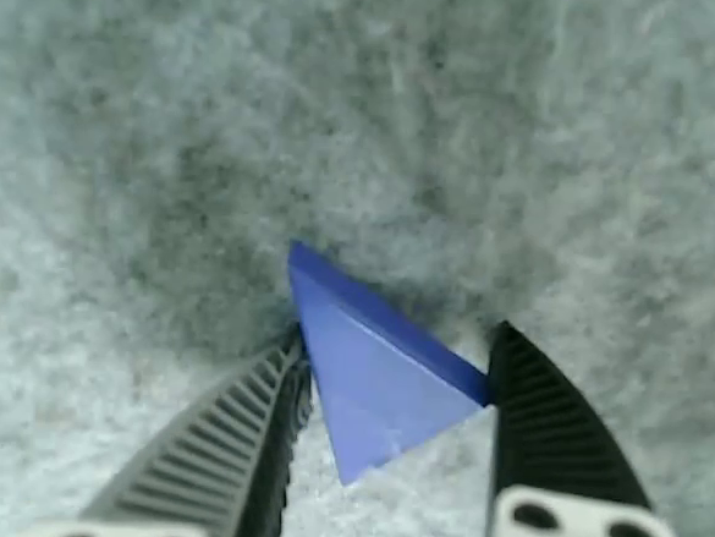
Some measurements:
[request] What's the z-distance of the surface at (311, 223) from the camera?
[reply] 9.9 cm
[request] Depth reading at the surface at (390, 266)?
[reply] 10.7 cm
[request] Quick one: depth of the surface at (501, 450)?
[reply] 8.9 cm
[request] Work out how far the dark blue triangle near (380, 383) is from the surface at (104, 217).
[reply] 5.8 cm
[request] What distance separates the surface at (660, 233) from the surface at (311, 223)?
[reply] 7.1 cm
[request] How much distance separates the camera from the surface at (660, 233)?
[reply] 11.3 cm
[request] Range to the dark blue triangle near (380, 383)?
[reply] 10.7 cm
